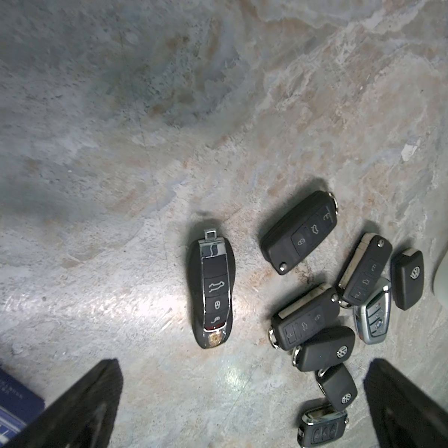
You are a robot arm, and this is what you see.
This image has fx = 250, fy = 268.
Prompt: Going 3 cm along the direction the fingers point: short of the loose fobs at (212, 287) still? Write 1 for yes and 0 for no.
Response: 1

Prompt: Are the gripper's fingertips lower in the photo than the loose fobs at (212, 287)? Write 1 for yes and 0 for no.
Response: 1

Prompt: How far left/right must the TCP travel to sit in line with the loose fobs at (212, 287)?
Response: Left: 1.8 cm

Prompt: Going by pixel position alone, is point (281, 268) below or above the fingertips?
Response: Above

